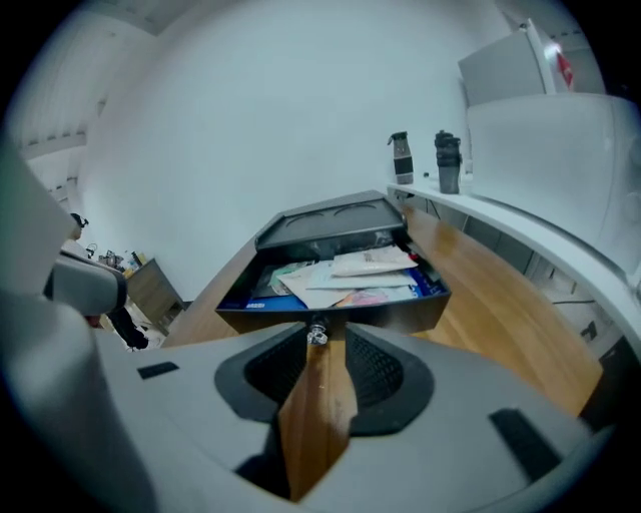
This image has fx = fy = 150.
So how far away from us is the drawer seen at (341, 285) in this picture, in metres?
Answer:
Approx. 0.165 metres
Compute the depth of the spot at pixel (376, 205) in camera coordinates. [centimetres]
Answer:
Approx. 27.3 centimetres
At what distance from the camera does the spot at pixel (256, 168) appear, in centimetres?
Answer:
Approx. 77.1 centimetres
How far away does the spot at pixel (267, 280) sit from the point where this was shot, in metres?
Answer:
Approx. 0.225 metres
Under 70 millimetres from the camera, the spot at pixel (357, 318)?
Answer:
No
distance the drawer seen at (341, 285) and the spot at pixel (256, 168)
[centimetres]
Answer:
Approx. 89.4 centimetres
